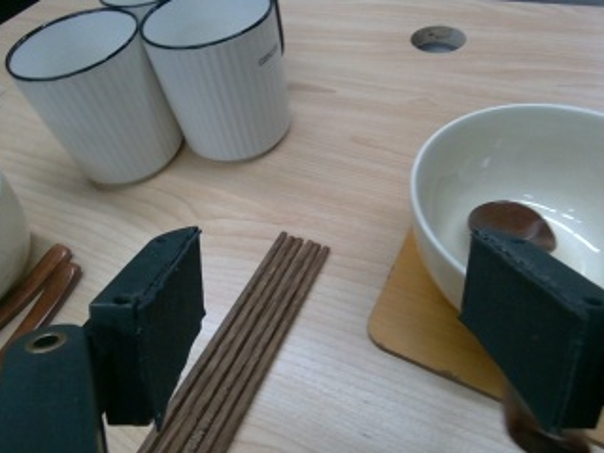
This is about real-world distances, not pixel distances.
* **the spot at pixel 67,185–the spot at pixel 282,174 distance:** 17.2 cm
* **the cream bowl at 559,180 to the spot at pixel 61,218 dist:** 32.5 cm
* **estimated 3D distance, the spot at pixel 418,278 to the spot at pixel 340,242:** 5.2 cm
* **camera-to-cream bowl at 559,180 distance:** 22.0 cm
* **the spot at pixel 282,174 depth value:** 29.6 cm
